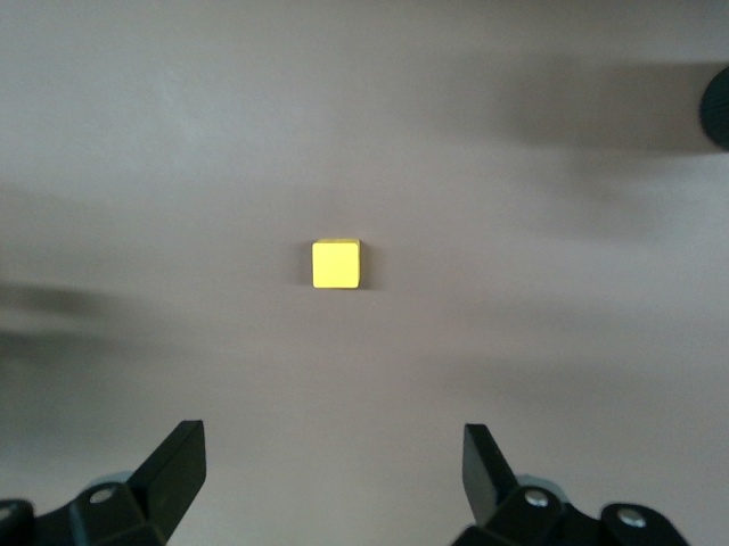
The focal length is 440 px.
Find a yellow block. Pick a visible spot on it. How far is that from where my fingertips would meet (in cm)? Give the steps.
Where the fingertips would meet: pixel (338, 435), depth ≈ 16.4 cm
Yellow block: pixel (335, 256), depth ≈ 48.2 cm
Forward = object depth − fingertip depth = 48.2 − 16.4 = 31.8 cm
Right of the fingertips ≈ -2.4 cm
Down from the fingertips ≈ -8.0 cm
Total distance = √(forward² + right² + down²) = √(31.8² + (-2.4)² + (-8.0)²) = 32.9 cm
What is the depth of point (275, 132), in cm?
50.5
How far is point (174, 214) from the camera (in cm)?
52.7
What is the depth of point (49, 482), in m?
0.603
